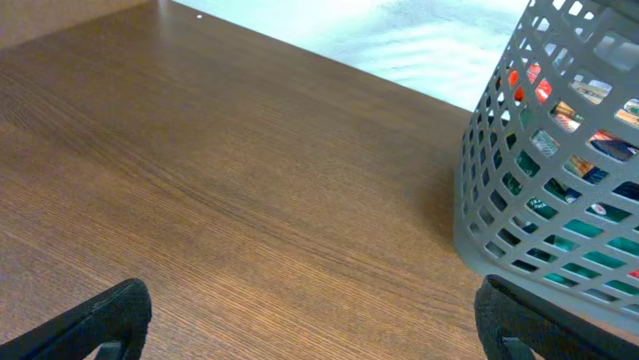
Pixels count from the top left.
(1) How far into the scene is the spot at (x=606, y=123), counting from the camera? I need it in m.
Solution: 0.191 m
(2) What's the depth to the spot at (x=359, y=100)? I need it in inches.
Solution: 21.1 in
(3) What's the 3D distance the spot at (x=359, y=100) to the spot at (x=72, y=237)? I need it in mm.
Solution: 422 mm
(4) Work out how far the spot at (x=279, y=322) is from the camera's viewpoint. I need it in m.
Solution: 0.270 m
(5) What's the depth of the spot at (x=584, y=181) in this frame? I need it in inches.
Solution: 8.5 in
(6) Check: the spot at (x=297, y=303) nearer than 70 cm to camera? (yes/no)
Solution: yes
